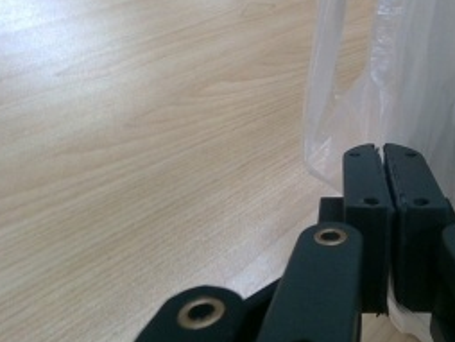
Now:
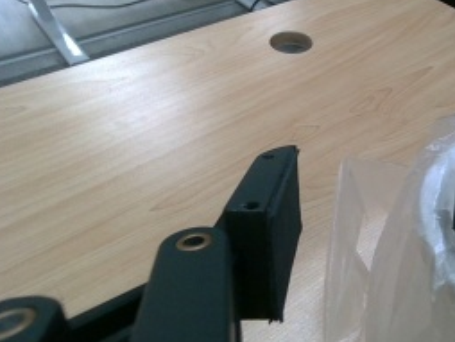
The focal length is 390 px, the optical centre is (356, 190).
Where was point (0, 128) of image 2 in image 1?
out of view
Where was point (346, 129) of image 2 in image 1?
[307, 10]
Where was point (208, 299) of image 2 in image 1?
on the gripper
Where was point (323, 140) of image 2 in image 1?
[280, 19]
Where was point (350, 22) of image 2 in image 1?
out of view
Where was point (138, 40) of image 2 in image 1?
out of view
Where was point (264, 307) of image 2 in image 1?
on the gripper
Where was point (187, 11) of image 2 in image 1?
out of view
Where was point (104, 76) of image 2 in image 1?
out of view
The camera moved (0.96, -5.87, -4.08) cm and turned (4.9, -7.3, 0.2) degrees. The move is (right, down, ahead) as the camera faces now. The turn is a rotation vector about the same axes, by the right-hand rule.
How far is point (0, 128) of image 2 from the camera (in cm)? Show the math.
Match in image 1: out of view, so can't triangulate
Depth by eye ≈ 31.6 cm
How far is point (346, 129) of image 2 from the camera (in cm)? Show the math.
Match in image 1: (307, 10)
Lens distortion: small
Without the rotation = (307, 10) rotated by (-4.9, 7.3, -0.2) degrees = (357, 50)
Shift in y = 50 - 129 = -79 px
Pixels from centre = 50 - 190 = -140 px
Depth = (focal length · move down - pixels from centre · move ahead) / shift = (390 · (-5.87) - (-140) · (-4.08)) / (-79) = (-2289.3 - 571.2) / (-79) = -2860.5 / (-79) = 36.2 cm
